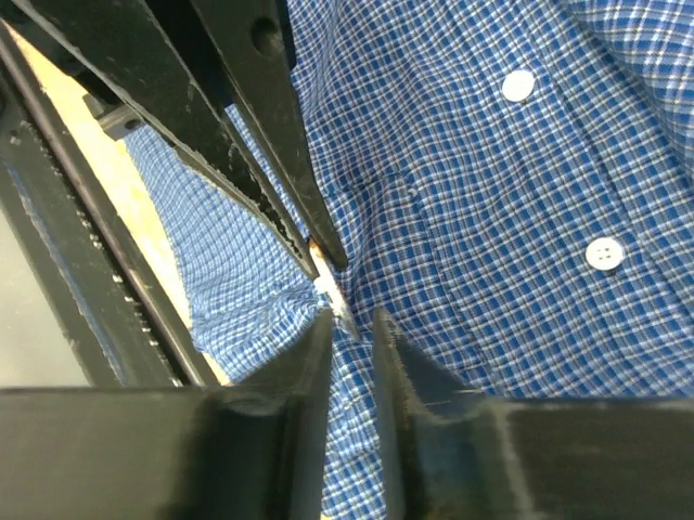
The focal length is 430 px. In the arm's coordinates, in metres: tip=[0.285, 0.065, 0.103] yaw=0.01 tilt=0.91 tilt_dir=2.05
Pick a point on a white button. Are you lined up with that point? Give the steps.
White button: pixel (603, 251)
Where the gripper would land if it went straight down: (413, 295)
Gap right in the image ≈ 0.076 m
Gap up in the image ≈ 0.022 m
Image right, in the arm's axes = (cos(yaw), sin(yaw)) = (cos(0.01), sin(0.01)) = (1.000, 0.010)
Image up, in the arm's axes = (-sin(yaw), cos(yaw)) = (-0.010, 1.000)
Move = gap right × image right + gap up × image up = 0.076 × (1.000, 0.010) + 0.022 × (-0.010, 1.000) = (0.076, 0.023) m
Goal = tip + move = (0.285, 0.065) + (0.076, 0.023) = (0.361, 0.088) m
Length of the move = √(0.076² + 0.023²) = 0.079 m
Lined up (within 0.02 m)? 0.079 ≥ 0.02, so no
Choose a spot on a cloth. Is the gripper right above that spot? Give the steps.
Cloth: pixel (471, 197)
Where the gripper would land if it went straight down: (413, 295)
Gap right in the image ≈ 0.021 m
Gap up in the image ≈ 0.045 m
Image right, in the arm's axes = (cos(yaw), sin(yaw)) = (cos(0.01), sin(0.01)) = (1.000, 0.010)
Image up, in the arm's axes = (-sin(yaw), cos(yaw)) = (-0.010, 1.000)
Move = gap right × image right + gap up × image up = 0.021 × (1.000, 0.010) + 0.045 × (-0.010, 1.000) = (0.021, 0.045) m
Goal = tip + move = (0.285, 0.065) + (0.021, 0.045) = (0.306, 0.110) m
Length of the move = √(0.021² + 0.045²) = 0.050 m
Lined up (within 0.02 m)? 0.050 ≥ 0.02, so no
